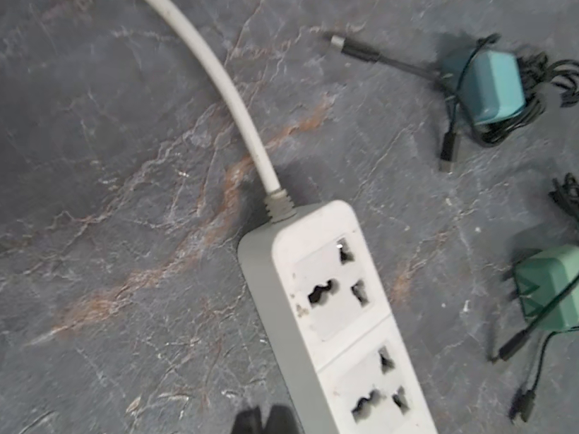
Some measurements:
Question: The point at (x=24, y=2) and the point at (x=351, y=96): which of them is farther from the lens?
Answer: point at (x=351, y=96)

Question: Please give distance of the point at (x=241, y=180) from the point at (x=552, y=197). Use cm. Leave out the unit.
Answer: 25.5

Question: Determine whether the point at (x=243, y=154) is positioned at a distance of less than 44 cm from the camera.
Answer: Yes.

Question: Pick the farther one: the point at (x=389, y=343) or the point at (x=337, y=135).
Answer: point at (x=337, y=135)

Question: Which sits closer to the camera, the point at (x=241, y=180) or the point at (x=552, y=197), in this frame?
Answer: point at (x=241, y=180)

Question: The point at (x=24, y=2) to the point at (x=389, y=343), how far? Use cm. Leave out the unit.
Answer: 20.5

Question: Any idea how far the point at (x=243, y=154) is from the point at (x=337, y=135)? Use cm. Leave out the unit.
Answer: 6.0

